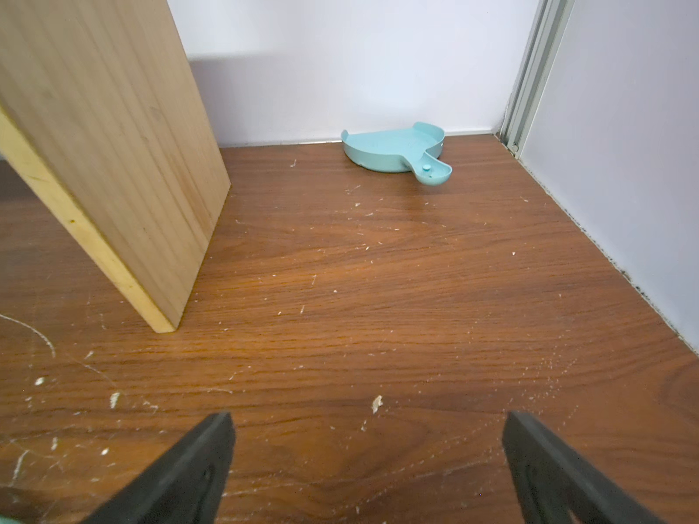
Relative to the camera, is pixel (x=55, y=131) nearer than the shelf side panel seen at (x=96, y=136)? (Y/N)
Y.
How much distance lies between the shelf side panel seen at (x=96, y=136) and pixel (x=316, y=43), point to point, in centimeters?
My estimate is 32.9 cm.
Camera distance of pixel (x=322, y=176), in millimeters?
I'd estimate 392 mm.
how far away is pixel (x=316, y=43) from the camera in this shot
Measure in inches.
Estimated at 15.6 in.
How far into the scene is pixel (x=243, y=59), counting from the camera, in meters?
About 0.402 m.
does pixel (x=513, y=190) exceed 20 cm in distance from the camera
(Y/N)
Y.
